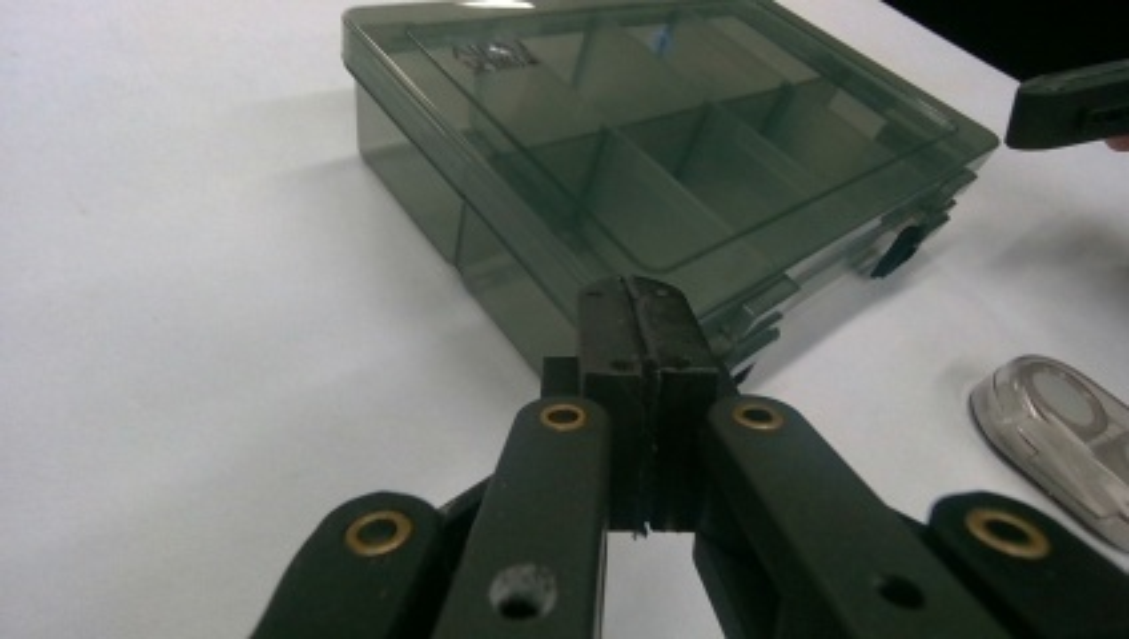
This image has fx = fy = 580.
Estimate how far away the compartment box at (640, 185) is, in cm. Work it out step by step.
Real size ≈ 20.0 cm
Endpoints: (387, 185), (965, 185)
Apparent size = 965 - 387 = 578 px
Depth = focal length * real size / apparent size = 580 * 20.0 / 578 = 20.1 cm
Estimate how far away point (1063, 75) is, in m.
0.222
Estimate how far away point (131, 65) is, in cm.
19.7
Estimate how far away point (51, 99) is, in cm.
17.8
